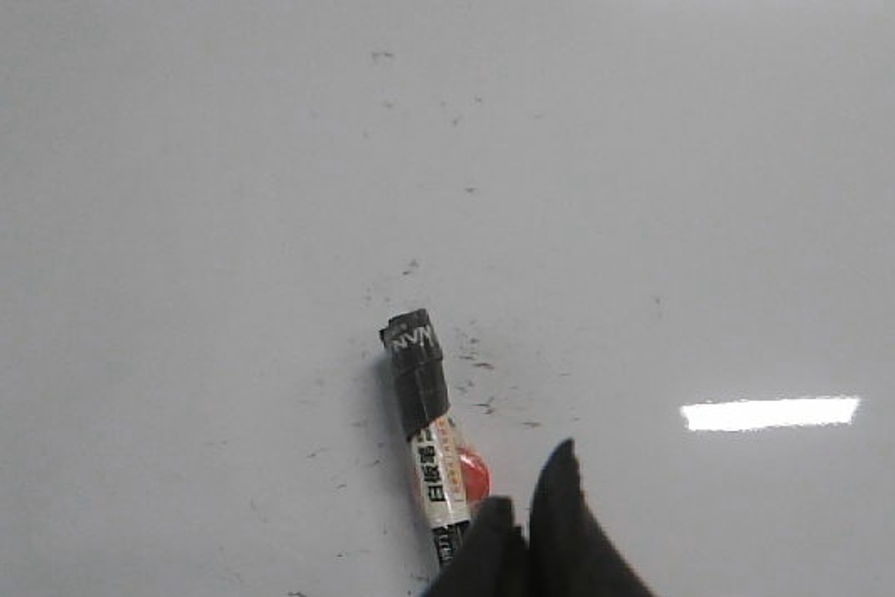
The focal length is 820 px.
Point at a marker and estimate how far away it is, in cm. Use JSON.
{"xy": [409, 339], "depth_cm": 30.5}
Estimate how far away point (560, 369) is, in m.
0.332
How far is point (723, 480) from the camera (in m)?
0.328
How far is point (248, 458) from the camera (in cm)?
32.7
